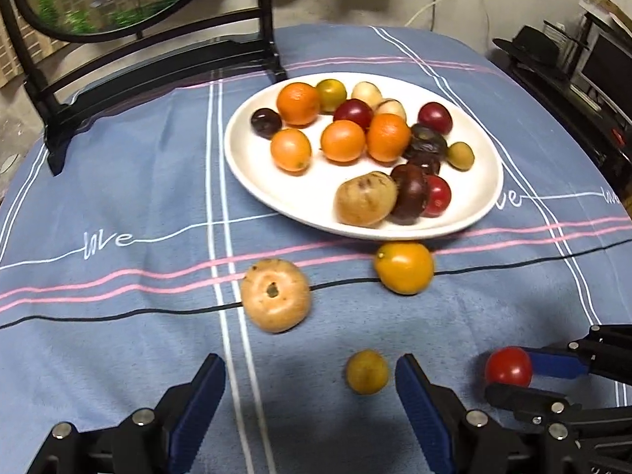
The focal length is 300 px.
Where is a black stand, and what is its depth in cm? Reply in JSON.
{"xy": [165, 72], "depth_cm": 31.6}
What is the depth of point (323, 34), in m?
0.414
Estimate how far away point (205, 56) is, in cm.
31.9
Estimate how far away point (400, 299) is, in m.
0.205
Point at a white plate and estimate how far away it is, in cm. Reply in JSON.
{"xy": [304, 198], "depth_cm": 23.5}
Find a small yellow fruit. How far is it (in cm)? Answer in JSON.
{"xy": [367, 367], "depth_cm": 16.6}
